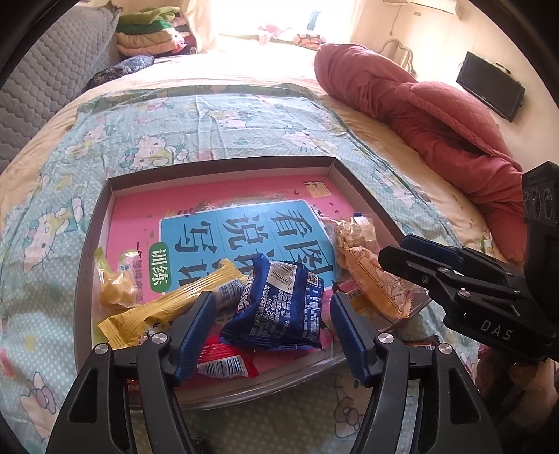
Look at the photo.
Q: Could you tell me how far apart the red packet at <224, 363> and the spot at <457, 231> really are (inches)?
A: 17.8 inches
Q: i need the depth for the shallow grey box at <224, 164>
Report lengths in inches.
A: 9.5 inches
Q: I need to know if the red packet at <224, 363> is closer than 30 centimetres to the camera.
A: yes
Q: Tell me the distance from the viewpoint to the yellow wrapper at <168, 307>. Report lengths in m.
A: 0.109 metres
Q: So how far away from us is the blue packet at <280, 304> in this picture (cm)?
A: 13.5 centimetres
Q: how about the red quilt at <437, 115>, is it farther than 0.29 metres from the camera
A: yes
